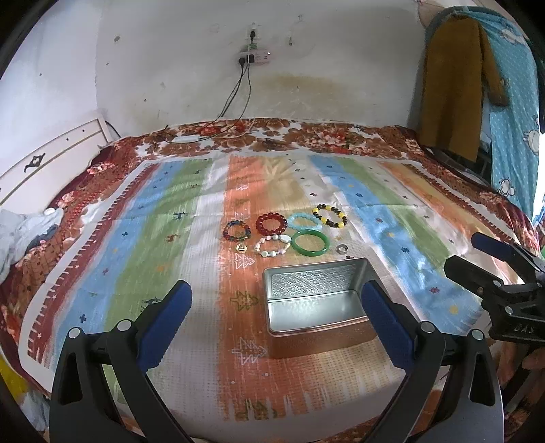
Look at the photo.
Query: am i right that point (181, 172) is further from camera than point (258, 128)
Return JSON.
Result: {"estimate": false}
Query: Could you estimate how far point (402, 100) is from the camera (cm)? Return JSON.
Result: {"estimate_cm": 105.8}
Query: Of point (360, 320) and point (357, 71), which is a longer way from the camera? Return JSON.
Result: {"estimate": "point (357, 71)"}
Query: Can you tell how far point (118, 128) is from the camera (cm)? Return JSON.
Result: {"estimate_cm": 91.4}
Query: Find the depth of point (365, 139). Use cm. Return JSON.
Result: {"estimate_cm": 102.5}
Query: Kindly provide the distance between point (357, 71) and point (402, 100). Use cm. Return JSON.
Result: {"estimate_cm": 40.0}
